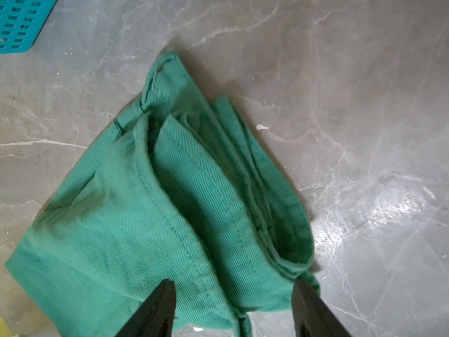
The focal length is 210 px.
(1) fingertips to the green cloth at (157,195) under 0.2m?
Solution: yes
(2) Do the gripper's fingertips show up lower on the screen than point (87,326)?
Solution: no
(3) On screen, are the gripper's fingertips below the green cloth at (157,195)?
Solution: yes
